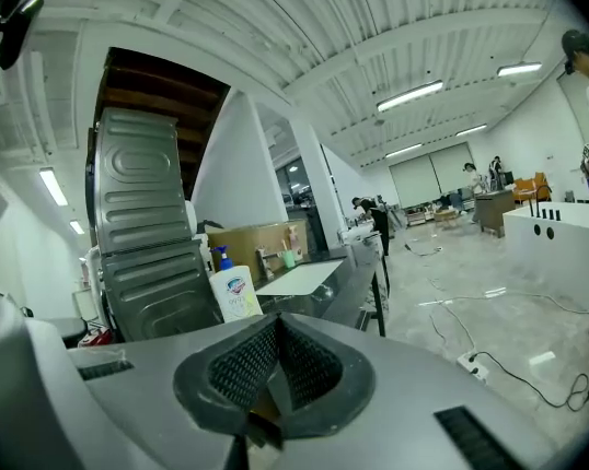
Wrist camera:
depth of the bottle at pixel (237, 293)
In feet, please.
1.1 feet
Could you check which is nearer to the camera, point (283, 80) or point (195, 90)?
Point (195, 90)
